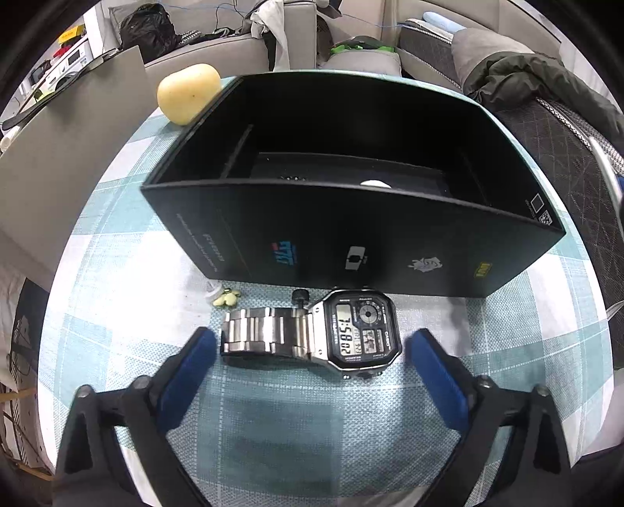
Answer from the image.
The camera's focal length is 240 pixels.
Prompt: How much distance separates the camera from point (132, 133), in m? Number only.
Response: 0.260

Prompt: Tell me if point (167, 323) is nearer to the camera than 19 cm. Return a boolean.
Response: true

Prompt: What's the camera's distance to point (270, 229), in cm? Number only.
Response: 8.3

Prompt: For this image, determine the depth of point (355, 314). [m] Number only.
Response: 0.103

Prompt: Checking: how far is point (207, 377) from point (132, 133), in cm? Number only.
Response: 39.3

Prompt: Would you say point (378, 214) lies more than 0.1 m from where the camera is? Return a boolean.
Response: false

